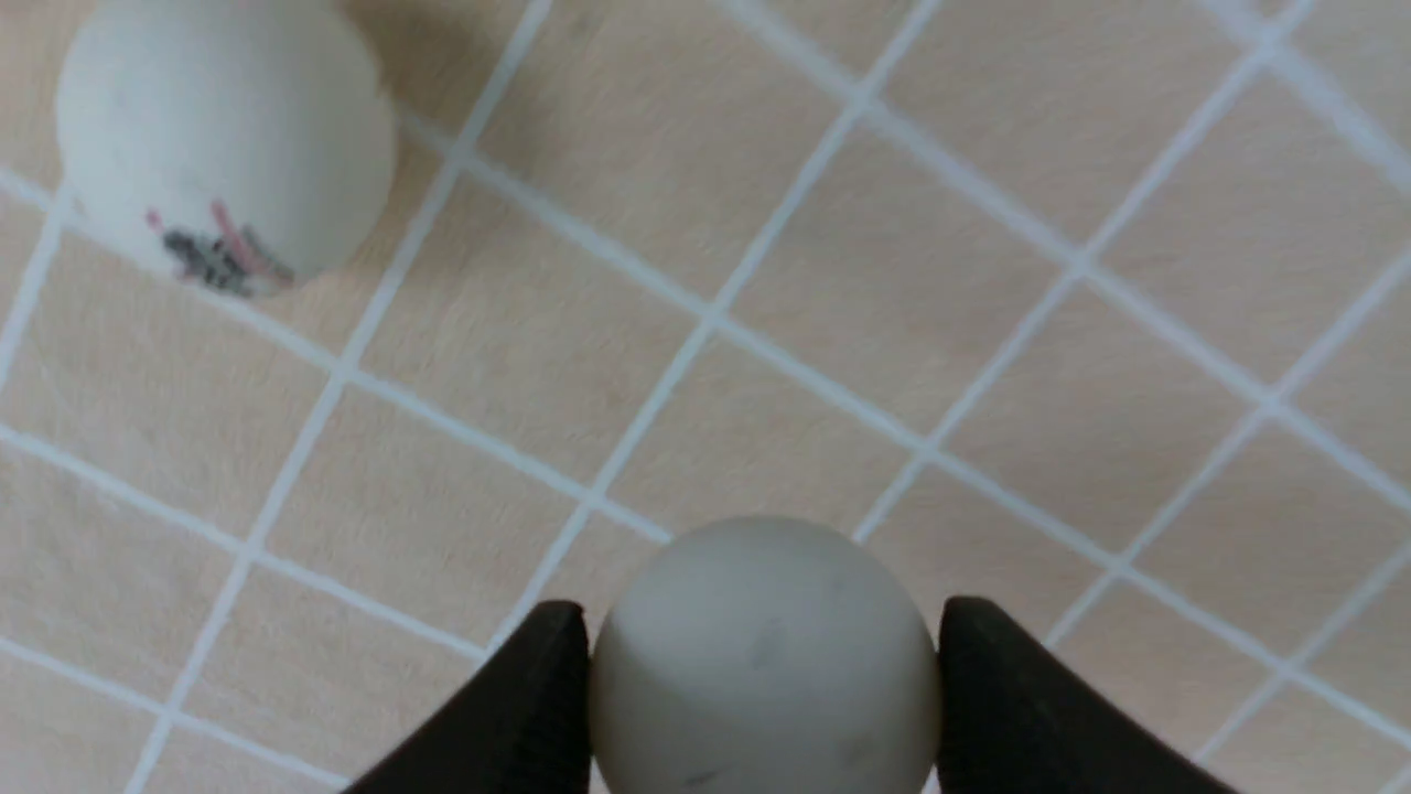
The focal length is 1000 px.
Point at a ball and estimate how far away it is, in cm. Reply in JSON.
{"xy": [766, 679], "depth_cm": 10.2}
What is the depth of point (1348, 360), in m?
0.187
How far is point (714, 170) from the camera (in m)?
0.165
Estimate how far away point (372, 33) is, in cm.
15.3
